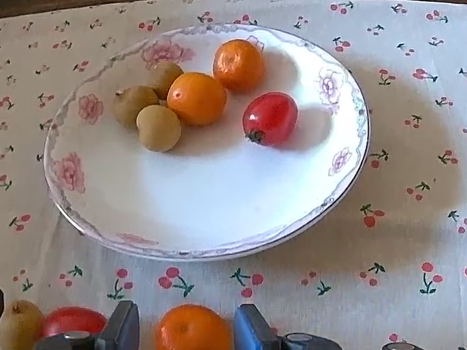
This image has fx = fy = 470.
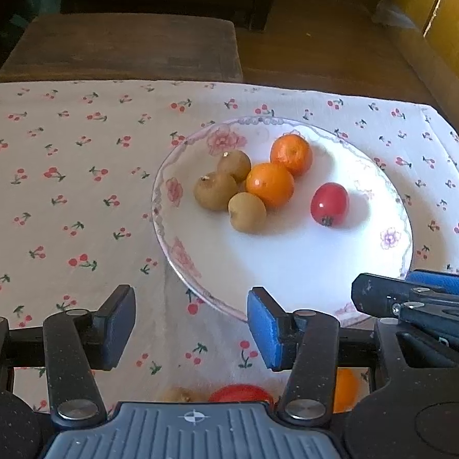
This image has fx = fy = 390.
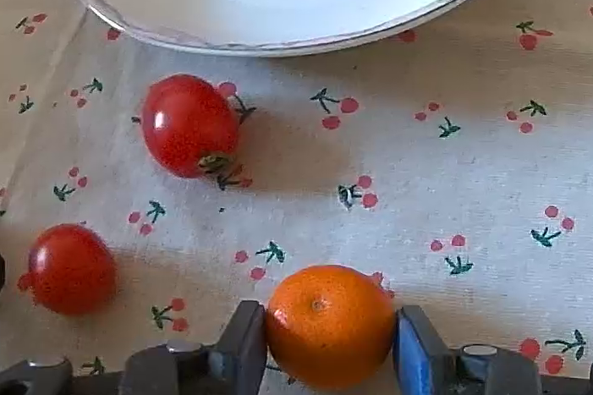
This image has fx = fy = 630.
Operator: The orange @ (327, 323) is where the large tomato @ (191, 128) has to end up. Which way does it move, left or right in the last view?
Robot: Right.
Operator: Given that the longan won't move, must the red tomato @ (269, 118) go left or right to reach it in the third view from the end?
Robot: Left.
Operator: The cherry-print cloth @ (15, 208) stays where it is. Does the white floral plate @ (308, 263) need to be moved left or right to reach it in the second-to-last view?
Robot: Left.
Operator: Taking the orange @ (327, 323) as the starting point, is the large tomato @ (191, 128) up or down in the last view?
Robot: Up.
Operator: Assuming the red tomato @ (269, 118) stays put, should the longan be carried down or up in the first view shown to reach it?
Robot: Up.
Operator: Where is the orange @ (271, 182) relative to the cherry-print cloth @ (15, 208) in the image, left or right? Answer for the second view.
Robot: Right.
